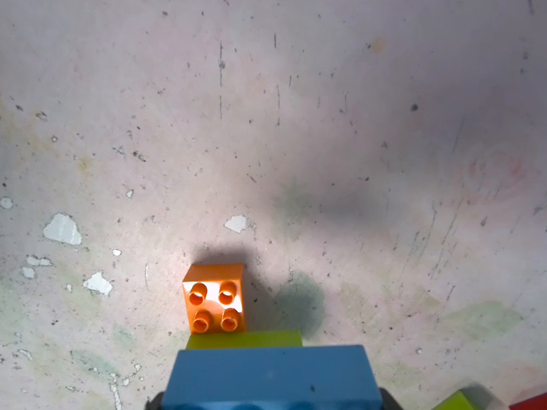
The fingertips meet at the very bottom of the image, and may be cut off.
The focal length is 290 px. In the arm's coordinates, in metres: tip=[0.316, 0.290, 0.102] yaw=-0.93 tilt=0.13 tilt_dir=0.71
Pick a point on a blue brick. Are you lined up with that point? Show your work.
Blue brick: at (258, 407)
Spot straight below the gripper: (266, 401)
Error right in the image ≈ -0.002 m
Error up in the image ≈ 0.013 m (measured in the arm's xy plane; from this camera angle, the point appears below the landing spot)
Image right, in the arm's axes = (cos(yaw), sin(yaw)) = (cos(-0.93), sin(-0.93)) = (0.598, -0.802)
Image up, in the arm's axes = (-sin(yaw), cos(yaw)) = (0.802, 0.598)
Move = error right · image right + error up · image up = -0.002 · (0.598, -0.802) + 0.013 · (0.802, 0.598) = (0.009, 0.009) m
Goal = tip + move = (0.316, 0.290) + (0.009, 0.009) = (0.325, 0.299) m
Distance to move = √(0.009² + 0.009²) = 0.013 m
Lined up (within 0.02 m)? 0.013 < 0.02, so yes
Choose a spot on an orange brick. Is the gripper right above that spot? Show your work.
Orange brick: at (213, 283)
Spot straight below the gripper: (266, 401)
Error right in the image ≈ -0.027 m
Error up in the image ≈ 0.013 m
Image right, in the arm's axes = (cos(yaw), sin(yaw)) = (cos(-0.93), sin(-0.93)) = (0.598, -0.802)
Image up, in the arm's axes = (-sin(yaw), cos(yaw)) = (0.802, 0.598)
Move = error right · image right + error up · image up = -0.027 · (0.598, -0.802) + 0.013 · (0.802, 0.598) = (-0.006, 0.029) m
Goal = tip + move = (0.316, 0.290) + (-0.006, 0.029) = (0.310, 0.319) m
Distance to move = √((-0.006)² + 0.029²) = 0.030 m
Lined up (within 0.02 m)? 0.030 ≥ 0.02, so no
